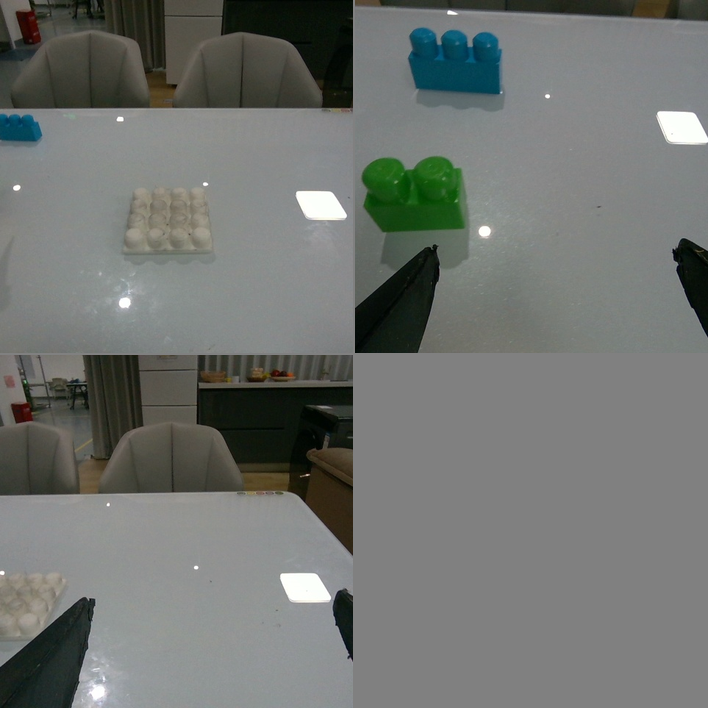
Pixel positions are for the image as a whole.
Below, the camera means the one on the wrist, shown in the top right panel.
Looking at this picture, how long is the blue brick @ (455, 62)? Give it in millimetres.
94 millimetres

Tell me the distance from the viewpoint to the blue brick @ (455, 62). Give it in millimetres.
306 millimetres

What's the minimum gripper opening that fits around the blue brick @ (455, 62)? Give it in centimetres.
6.4 centimetres

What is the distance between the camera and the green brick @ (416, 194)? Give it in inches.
7.8 inches

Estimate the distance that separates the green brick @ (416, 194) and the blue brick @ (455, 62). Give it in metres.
0.171 metres

